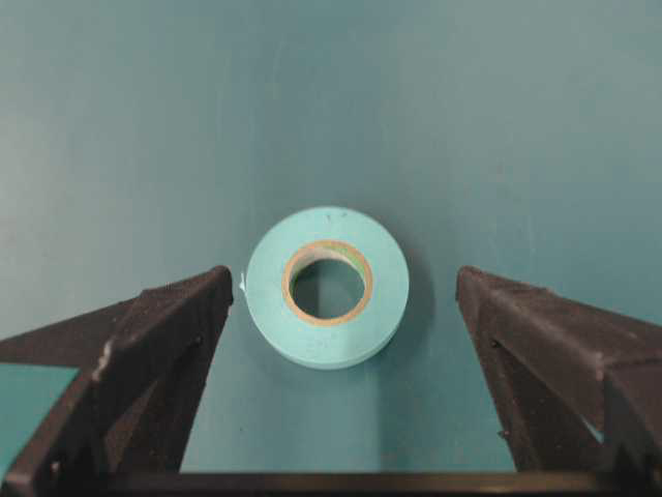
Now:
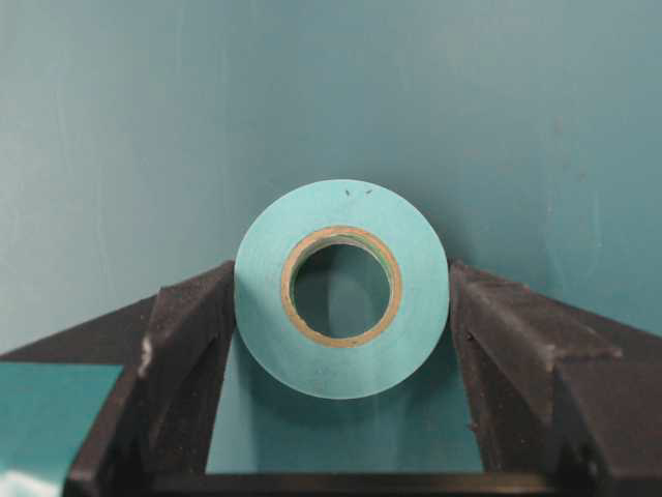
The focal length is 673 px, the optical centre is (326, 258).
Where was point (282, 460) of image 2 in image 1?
[284, 417]
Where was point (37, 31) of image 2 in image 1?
[103, 108]
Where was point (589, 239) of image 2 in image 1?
[514, 249]
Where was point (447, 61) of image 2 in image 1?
[405, 124]
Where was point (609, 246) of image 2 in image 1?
[530, 254]
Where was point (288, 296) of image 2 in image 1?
[287, 292]
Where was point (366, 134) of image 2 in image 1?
[346, 176]
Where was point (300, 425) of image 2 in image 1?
[297, 390]
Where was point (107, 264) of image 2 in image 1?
[151, 274]
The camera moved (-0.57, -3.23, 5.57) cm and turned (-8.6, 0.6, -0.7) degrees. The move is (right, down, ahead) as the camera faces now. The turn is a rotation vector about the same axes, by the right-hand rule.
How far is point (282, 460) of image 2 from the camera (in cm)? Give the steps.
In image 1: (284, 417)
Lens distortion: small
Without the rotation = (284, 417) rotated by (8.6, -0.6, 0.7) degrees = (277, 313)
Disparity in y = 313 − 460 = -147 px
Pixels from centre = 313 − 258 = 55 px
Depth = (focal length × move down − pixels from centre × move ahead) ÷ disparity = (673 × (-3.23) − 55 × 5.57) ÷ (-147) = (-2173.79 − 306.35) ÷ (-147) = -2480.14 ÷ (-147) = 16.9 cm
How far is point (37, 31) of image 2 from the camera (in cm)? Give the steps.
In image 1: (103, 108)
Lens distortion: small
Without the rotation = (103, 108) rotated by (8.6, -0.6, 0.7) degrees = (87, -6)
Disparity in x = 87 − 37 = 50 px
Pixels from centre = 87 − 326 = -239 px
Depth = (focal length × move right − pixels from centre × move ahead) ÷ disparity = (673 × (-0.57) − (-239) × 5.57) ÷ 50 = (-383.61 − (-1331.23)) ÷ 50 = 947.62 ÷ 50 = 19.0 cm
